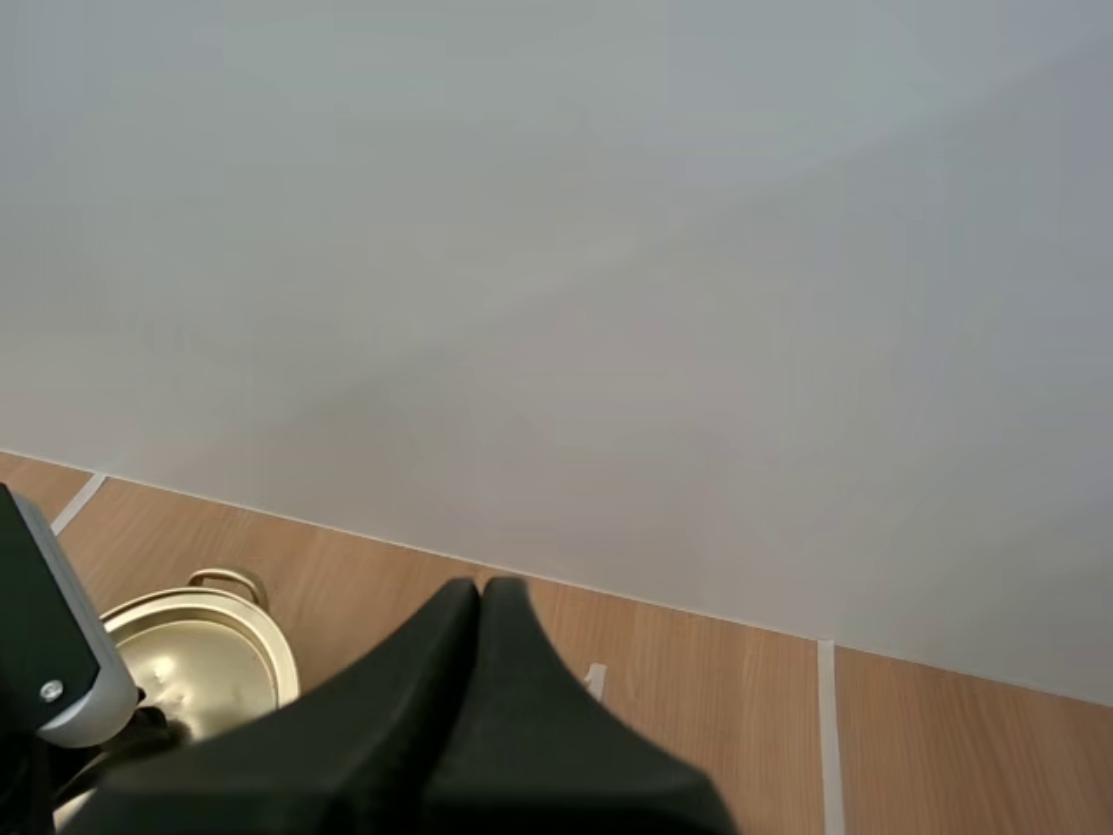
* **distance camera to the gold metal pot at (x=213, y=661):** 40.0 centimetres
